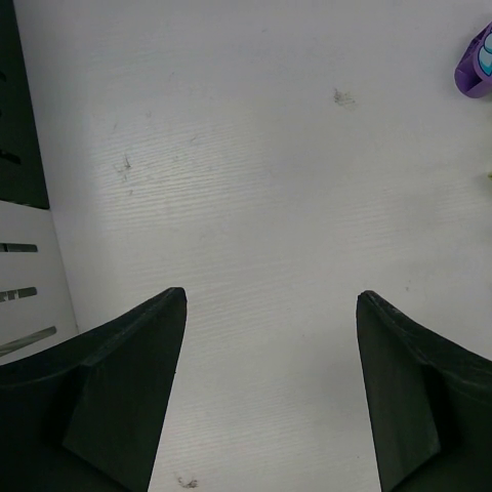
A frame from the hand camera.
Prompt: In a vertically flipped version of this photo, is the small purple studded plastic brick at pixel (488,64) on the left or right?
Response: right

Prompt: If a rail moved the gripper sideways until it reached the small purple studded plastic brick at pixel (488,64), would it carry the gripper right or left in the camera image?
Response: right

